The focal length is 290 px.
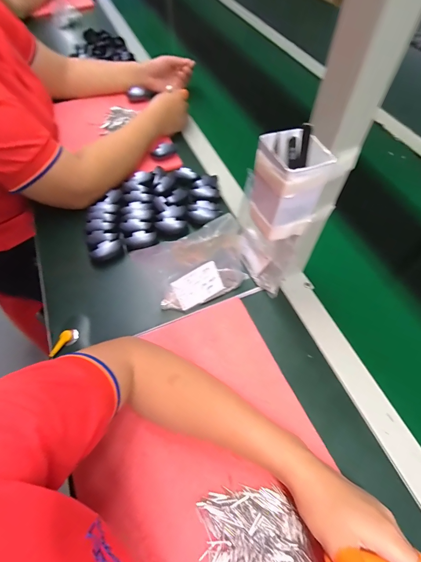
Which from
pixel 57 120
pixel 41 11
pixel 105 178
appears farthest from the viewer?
pixel 41 11

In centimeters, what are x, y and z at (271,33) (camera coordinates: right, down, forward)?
(21.5, -87.3, 102.9)

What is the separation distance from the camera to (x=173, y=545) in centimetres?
29.8

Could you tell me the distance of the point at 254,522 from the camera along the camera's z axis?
30.0cm

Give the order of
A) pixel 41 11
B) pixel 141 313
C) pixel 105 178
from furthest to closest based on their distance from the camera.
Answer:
1. pixel 41 11
2. pixel 105 178
3. pixel 141 313

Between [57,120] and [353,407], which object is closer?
[353,407]

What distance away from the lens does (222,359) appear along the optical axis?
38.4 centimetres

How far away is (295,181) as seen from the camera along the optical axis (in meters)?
0.27

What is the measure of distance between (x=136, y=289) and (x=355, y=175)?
48.2 cm

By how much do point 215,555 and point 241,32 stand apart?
4.603 feet

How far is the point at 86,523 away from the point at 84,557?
2.2 centimetres

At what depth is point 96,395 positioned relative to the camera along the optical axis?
0.25 meters

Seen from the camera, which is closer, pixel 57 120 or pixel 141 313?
pixel 141 313

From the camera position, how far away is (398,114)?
31.49 inches

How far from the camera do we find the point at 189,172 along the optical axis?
57.0 cm

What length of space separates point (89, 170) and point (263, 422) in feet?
1.57

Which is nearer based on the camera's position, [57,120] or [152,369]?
[152,369]

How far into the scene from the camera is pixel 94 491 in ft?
1.03

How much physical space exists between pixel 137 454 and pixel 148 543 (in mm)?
82

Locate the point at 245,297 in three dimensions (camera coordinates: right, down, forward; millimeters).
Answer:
(54, 26, 449)

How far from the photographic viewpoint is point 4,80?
1.450 ft

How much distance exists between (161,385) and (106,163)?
1.386 feet

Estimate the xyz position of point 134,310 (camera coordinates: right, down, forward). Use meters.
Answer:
(-0.117, 0.045, 0.448)
